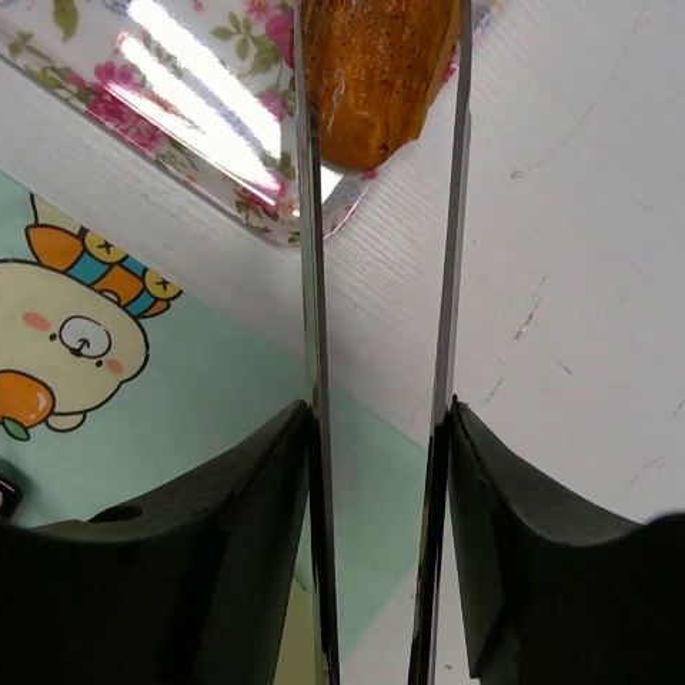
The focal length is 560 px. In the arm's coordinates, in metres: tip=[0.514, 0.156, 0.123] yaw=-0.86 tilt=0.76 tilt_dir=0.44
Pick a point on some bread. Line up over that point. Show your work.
Bread: pixel (378, 56)
Spot straight below the gripper: (331, 350)
Error right in the picture ≈ 0.012 m
Error up in the picture ≈ 0.110 m
Picture right, in the arm's axes = (cos(yaw), sin(yaw)) = (cos(-0.86), sin(-0.86)) = (0.652, -0.758)
Picture up, in the arm's axes = (-sin(yaw), cos(yaw)) = (0.758, 0.652)
Move = error right × picture right + error up × picture up = 0.012 × (0.652, -0.758) + 0.110 × (0.758, 0.652) = (0.091, 0.063) m
Goal = tip + move = (0.514, 0.156) + (0.091, 0.063) = (0.605, 0.219) m
Distance to move = √(0.091² + 0.063²) = 0.111 m
Lined up already (within 0.02 m)? 0.111 ≥ 0.02, so no
